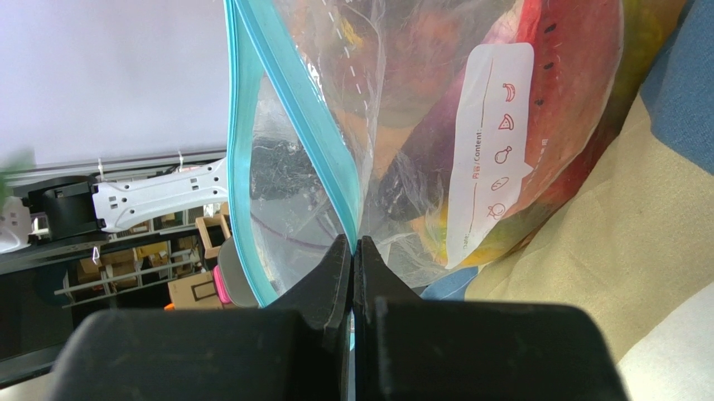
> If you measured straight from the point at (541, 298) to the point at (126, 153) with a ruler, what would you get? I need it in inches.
It comes to 33.6 inches.
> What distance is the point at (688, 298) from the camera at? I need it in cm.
Depth: 12.8 centimeters.
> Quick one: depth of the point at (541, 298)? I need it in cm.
About 20.0 centimeters.
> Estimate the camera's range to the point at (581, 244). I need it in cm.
Estimated at 18.4 centimeters.
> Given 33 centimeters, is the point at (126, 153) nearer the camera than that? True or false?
false
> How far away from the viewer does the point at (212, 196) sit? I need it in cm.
Approximately 49.6 centimeters.
